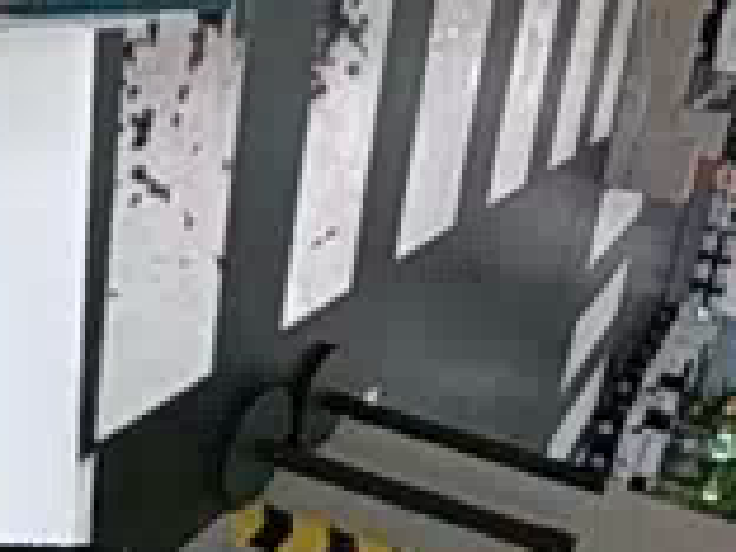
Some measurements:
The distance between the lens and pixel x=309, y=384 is 2.99 m.
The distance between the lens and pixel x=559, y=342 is 6.48 m.
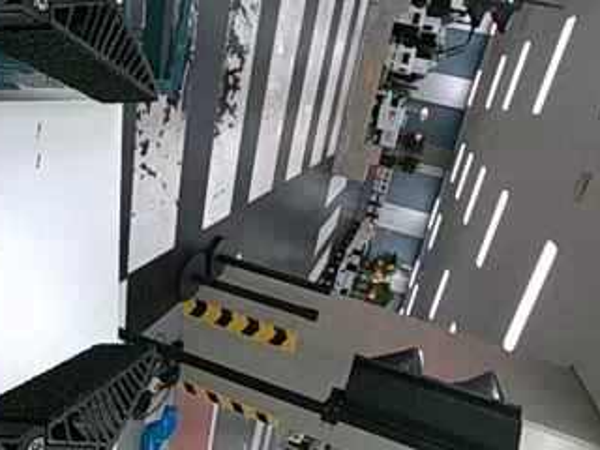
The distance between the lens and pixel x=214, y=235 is 2.93 m.
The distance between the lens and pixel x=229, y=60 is 2.40 m.
